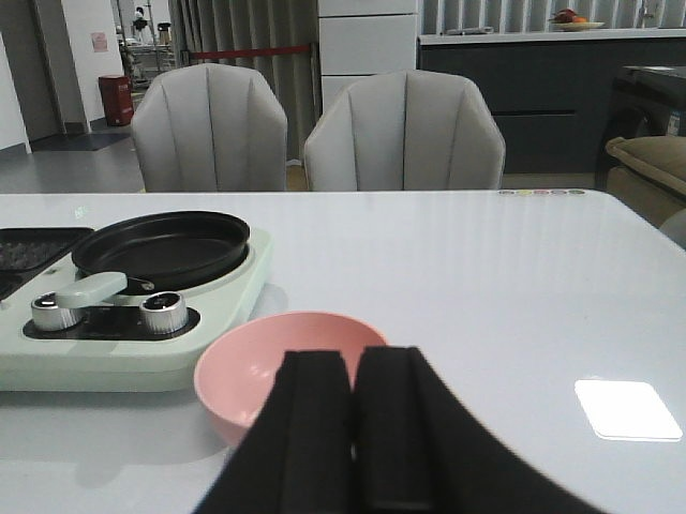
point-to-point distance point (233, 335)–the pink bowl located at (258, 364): 3.0 cm
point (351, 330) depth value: 39.8 cm
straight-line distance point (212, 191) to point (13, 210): 92.7 cm
